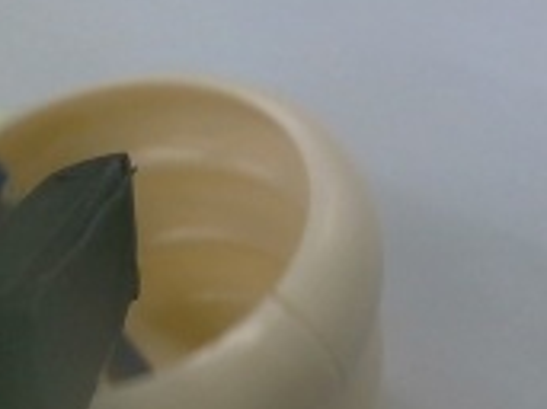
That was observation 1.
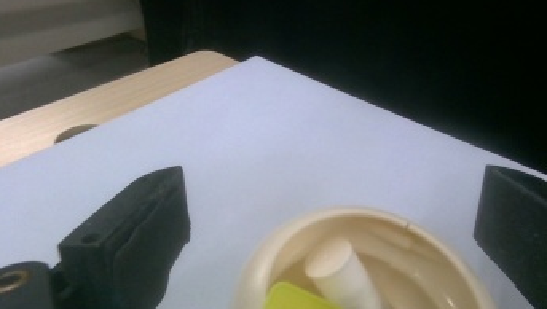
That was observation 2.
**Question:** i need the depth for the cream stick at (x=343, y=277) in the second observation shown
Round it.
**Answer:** It's 14 centimeters away.

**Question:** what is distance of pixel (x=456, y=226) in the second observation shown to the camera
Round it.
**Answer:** About 28 centimeters.

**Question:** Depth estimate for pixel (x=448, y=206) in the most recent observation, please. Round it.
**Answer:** It's 29 centimeters away.

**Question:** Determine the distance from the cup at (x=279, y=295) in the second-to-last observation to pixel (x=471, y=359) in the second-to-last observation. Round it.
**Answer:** Best guess: 12 centimeters.

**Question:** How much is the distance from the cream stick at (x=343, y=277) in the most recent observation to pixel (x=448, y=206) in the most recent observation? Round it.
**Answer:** Looks like 20 centimeters.

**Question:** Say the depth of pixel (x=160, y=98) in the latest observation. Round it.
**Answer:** Depth: 44 centimeters.

